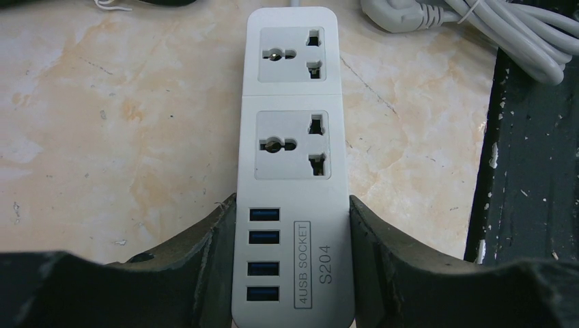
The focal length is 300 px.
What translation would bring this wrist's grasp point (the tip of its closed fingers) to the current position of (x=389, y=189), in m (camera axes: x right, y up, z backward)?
(0.056, 0.004, -0.025)

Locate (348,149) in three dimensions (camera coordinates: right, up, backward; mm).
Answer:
(33, 8, -178)

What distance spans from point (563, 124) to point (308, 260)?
0.694 ft

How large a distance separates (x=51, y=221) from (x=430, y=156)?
21.2 centimetres

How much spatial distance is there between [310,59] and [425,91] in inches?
3.71

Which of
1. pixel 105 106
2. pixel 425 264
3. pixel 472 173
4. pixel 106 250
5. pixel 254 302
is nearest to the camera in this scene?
pixel 425 264

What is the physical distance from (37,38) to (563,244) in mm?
335

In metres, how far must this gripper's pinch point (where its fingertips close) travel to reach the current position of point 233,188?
0.04

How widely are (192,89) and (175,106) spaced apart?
15mm

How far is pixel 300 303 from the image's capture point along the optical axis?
113mm

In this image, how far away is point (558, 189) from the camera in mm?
187

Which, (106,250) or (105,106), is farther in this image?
(105,106)

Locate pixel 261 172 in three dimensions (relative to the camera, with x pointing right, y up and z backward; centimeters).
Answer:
(-1.4, -0.4, -12.9)

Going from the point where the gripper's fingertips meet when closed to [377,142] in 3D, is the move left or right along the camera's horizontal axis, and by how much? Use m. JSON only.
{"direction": "right", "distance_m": 0.052}

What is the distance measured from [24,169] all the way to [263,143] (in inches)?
4.91

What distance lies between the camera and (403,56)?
20.4cm

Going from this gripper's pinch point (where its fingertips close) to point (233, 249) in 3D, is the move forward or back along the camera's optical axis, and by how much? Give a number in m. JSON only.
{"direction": "back", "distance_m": 0.030}

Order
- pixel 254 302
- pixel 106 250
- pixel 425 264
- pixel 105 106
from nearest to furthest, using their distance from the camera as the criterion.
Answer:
pixel 425 264, pixel 254 302, pixel 106 250, pixel 105 106

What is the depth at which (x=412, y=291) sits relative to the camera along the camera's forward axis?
6.7 centimetres

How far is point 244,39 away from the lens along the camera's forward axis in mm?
190

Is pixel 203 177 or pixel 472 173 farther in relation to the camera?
pixel 472 173

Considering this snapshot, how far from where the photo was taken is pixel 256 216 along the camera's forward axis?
0.12m

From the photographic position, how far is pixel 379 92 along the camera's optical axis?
0.19 metres

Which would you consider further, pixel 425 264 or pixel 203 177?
pixel 203 177

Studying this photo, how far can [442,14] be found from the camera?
19.5cm

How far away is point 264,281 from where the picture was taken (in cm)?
11.6

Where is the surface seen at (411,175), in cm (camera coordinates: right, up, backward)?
(7.1, -0.7, -17.9)
